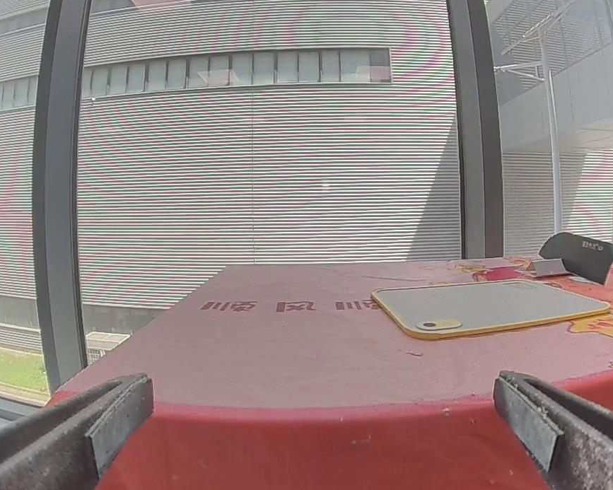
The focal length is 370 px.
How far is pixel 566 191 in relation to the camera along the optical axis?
112.2 centimetres

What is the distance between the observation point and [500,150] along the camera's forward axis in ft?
3.243

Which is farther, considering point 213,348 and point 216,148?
point 216,148

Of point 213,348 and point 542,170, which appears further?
point 542,170

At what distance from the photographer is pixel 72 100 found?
1066mm

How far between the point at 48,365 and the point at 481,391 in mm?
1331

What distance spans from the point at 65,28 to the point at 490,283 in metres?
1.402

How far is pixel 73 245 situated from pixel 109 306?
24.2 centimetres

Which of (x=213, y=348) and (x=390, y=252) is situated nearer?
(x=213, y=348)

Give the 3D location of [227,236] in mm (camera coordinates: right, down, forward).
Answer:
(-249, -25, 1156)

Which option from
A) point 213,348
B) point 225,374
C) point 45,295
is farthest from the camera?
point 45,295

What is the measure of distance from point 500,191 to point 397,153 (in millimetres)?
337

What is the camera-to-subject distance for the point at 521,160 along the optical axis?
110.8 cm

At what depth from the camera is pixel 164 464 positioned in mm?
192

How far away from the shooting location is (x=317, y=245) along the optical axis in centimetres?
116.2

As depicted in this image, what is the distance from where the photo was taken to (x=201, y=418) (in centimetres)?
19.5

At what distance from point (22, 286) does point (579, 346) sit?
5.014 feet

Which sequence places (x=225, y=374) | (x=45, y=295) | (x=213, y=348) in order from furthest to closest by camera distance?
(x=45, y=295)
(x=213, y=348)
(x=225, y=374)

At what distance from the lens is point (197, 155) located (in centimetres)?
112.2

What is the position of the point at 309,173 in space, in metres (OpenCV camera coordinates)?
(0.009, -0.221, 1.130)

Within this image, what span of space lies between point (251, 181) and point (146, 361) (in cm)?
91.4

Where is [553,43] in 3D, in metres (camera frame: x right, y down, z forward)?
(0.888, -0.695, 1.045)

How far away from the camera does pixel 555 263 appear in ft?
1.702
